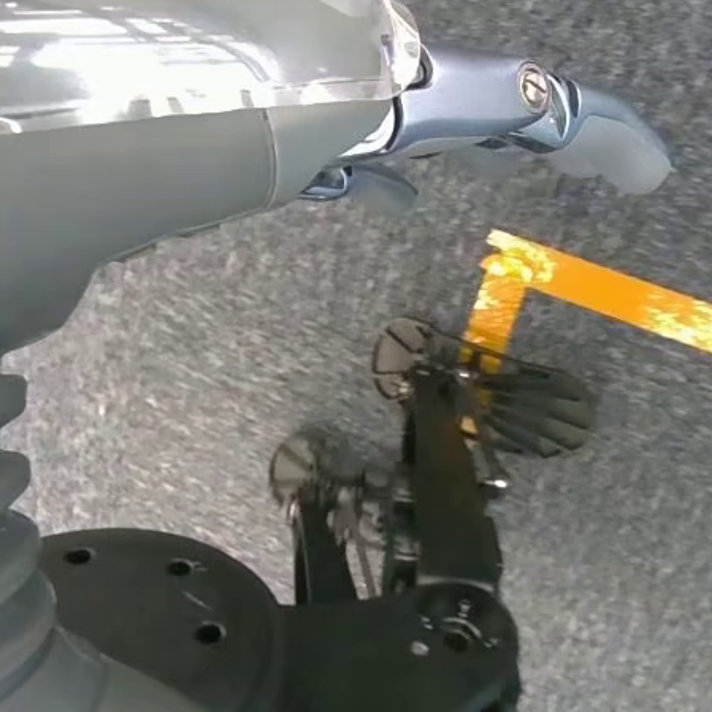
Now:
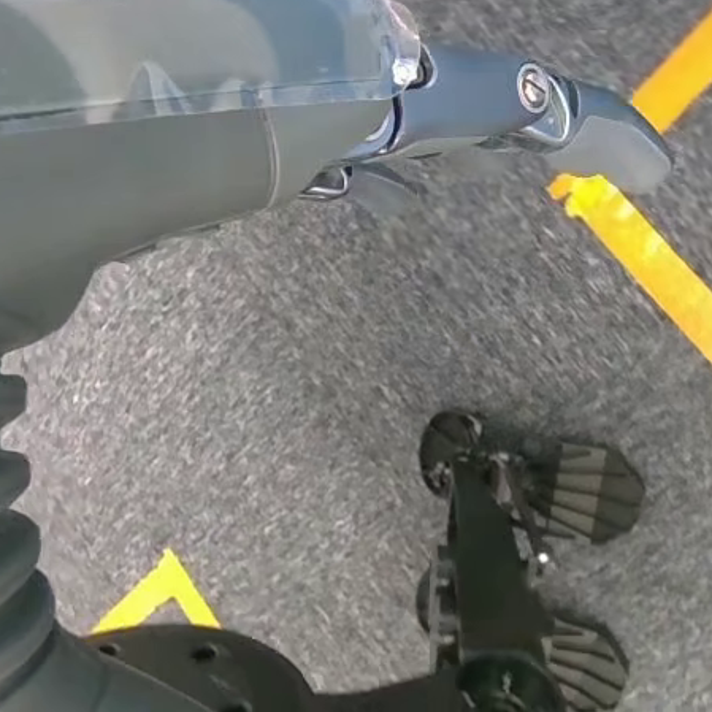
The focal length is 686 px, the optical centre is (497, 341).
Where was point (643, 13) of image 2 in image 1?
out of view
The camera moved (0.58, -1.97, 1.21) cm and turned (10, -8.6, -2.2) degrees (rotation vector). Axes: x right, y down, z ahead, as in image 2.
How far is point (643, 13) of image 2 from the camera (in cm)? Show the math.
In image 1: out of view, so can't triangulate
Depth by eye ≈ 38.4 cm
